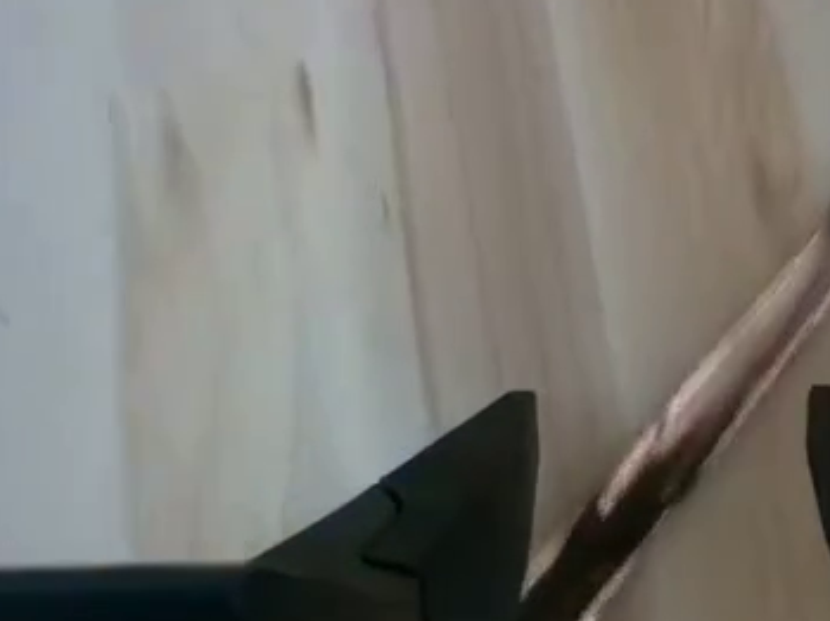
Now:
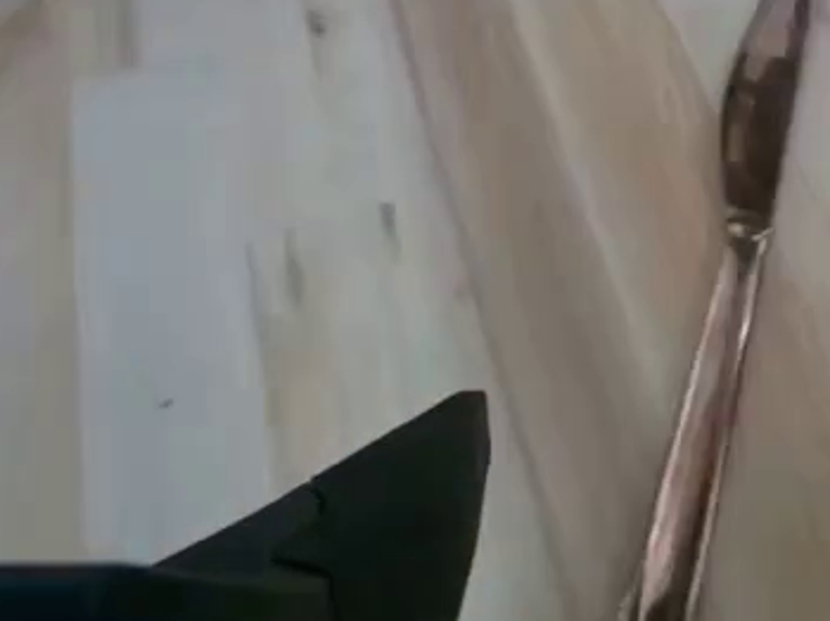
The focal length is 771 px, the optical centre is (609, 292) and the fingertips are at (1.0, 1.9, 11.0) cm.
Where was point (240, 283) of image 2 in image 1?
[106, 155]
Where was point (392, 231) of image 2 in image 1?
[308, 104]
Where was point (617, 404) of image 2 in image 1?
[568, 394]
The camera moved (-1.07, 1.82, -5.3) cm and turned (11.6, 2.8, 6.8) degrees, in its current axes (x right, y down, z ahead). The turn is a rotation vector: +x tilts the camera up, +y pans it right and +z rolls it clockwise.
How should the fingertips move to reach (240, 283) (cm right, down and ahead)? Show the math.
Match in image 1: (106, 155)
Lens distortion: small
With the camera's turn undone = (106, 155) rotated by (-11.6, -2.8, -6.8) degrees = (51, 374)
Parallax in x = 51 - 240 = -189 px
Pixels from centre = 51 - 609 = -558 px
Depth = (focal length × move right - pixels from centre × move ahead) / parallax = (771 × (-1.07) - (-558) × (-5.3)) / (-189) = (-824.97 - 2957.4) / (-189) = -3782.37 / (-189) = 20.0 cm
Right of the camera = (x - centre x) × depth / focal length = (240 - 609) × 20.0 / 771 = -9.6 cm
Down from the camera = (y - centre y) × depth / focal length = (283 - 292) × 20.0 / 771 = -0.2 cm
Offset = (right, down, depth) - fingertips = (-9.6, -0.2, 20.0) - (1.0, 1.9, 11.0) = (-10.6, -2.1, 9.0) cm
If I closed now, would that point be between the fingertips? no
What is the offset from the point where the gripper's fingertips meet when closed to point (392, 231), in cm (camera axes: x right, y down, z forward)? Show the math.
Match in image 1: (308, 104)
Lens distortion: small
With the camera's turn undone = (308, 104) rotated by (-11.6, -2.8, -6.8) degrees = (260, 300)
Parallax in x = 260 - 392 = -132 px
Pixels from centre = 260 - 609 = -349 px
Depth = (focal length × move right - pixels from centre × move ahead) / parallax = (771 × (-1.07) - (-349) × (-5.3)) / (-132) = (-824.97 - 1849.7) / (-132) = -2674.67 / (-132) = 20.3 cm
Right of the camera = (x - centre x) × depth / focal length = (392 - 609) × 20.3 / 771 = -5.7 cm
Down from the camera = (y - centre y) × depth / focal length = (231 - 292) × 20.3 / 771 = -1.6 cm
Offset = (right, down, depth) - fingertips = (-5.7, -1.6, 20.3) - (1.0, 1.9, 11.0) = (-6.7, -3.5, 9.3) cm
If I closed now, would that point be between the fingertips? no
